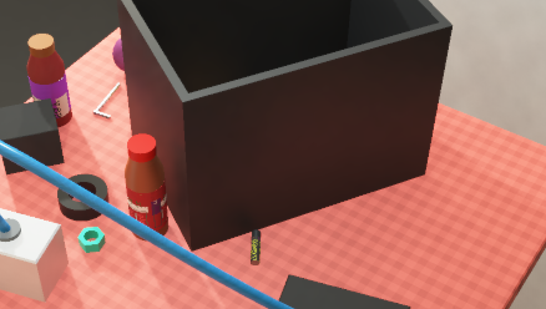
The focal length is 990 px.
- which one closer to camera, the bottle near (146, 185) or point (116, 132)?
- the bottle near (146, 185)
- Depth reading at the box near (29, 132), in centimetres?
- about 115 cm
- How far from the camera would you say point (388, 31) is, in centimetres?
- about 115 cm
